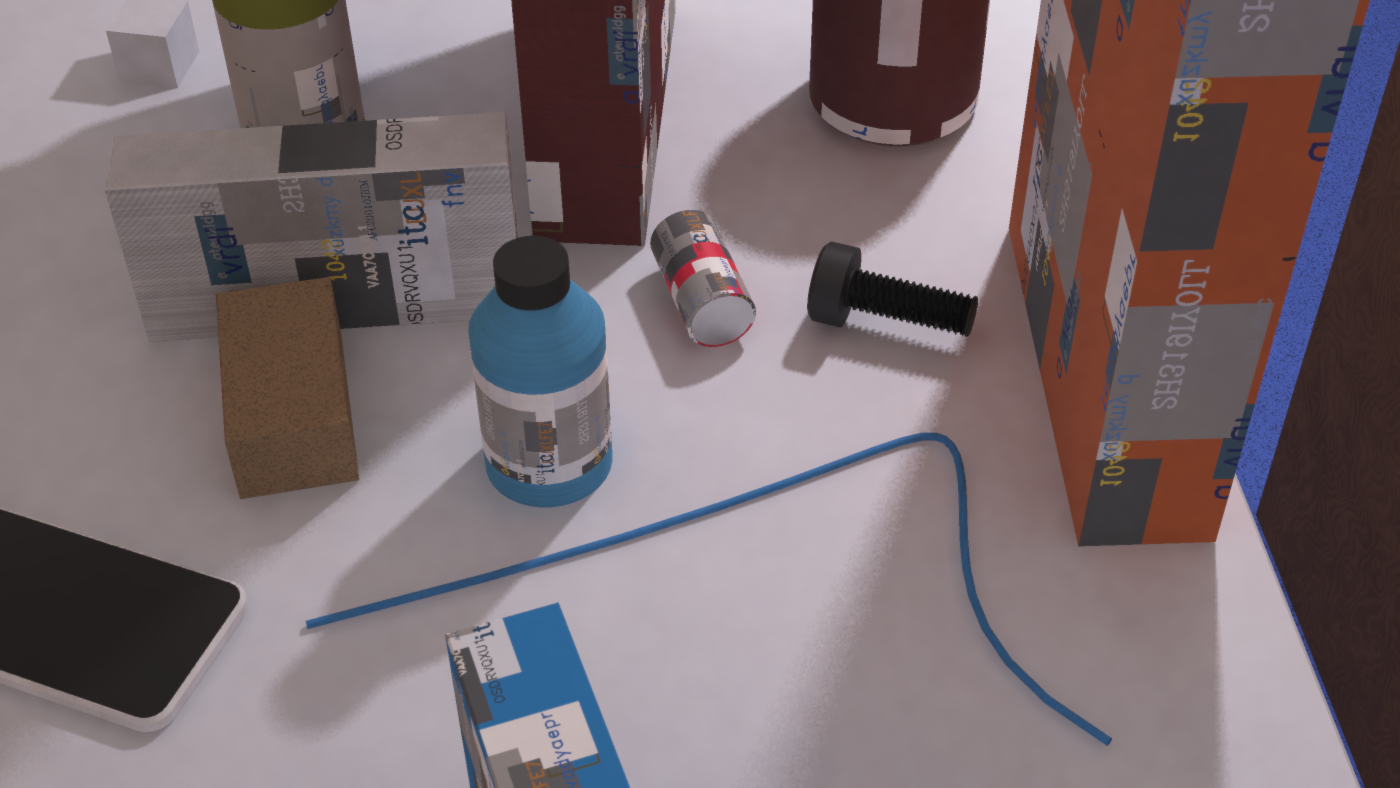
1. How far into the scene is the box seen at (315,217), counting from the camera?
870 millimetres
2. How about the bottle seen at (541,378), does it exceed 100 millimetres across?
no
